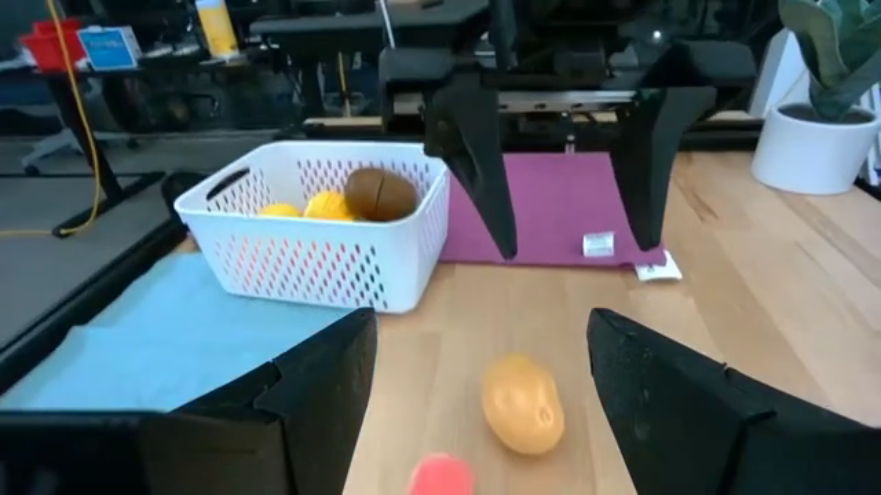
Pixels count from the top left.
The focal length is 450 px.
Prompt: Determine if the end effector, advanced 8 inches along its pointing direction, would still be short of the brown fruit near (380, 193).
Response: yes

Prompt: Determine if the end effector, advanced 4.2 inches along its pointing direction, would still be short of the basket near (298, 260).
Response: yes

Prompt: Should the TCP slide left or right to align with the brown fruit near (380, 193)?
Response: My answer: left.

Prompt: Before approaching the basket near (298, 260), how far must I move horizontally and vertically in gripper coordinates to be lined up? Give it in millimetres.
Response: The sideways and vertical offset from the gripper's axis to the basket near (298, 260) is 116 millimetres to the left and 60 millimetres down.

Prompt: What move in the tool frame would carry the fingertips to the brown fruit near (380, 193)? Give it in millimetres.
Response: Move 66 millimetres to the left, 28 millimetres down and 280 millimetres forward.

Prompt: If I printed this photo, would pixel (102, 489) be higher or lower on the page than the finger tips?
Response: Pixel (102, 489) is lower in the photo.

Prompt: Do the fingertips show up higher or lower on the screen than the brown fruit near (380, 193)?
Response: In the picture, the fingertips appear lower than the brown fruit near (380, 193).

